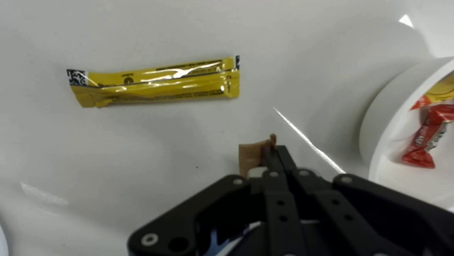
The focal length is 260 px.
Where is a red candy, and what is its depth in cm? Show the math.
Location: (416, 155)
Endpoints: (417, 165), (442, 104)
Span in the image = √((442 − 417)² + (165 − 104)²) = 66 px
Physical span ≈ 5.9 cm
Depth = focal length × physical span / span in the image = 260 × 5.9 / 66 = 23.2 cm
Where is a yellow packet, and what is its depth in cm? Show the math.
Location: (202, 79)
Endpoints: (72, 89), (239, 76)
Span in the image = √((239 − 72)² + (89 − 76)²) = 168 px
Physical span ≈ 10.7 cm
Depth = focal length × physical span / span in the image = 260 × 10.7 / 168 = 16.6 cm
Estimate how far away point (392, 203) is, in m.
0.103
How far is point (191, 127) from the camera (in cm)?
19.8
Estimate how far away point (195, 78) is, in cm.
17.3
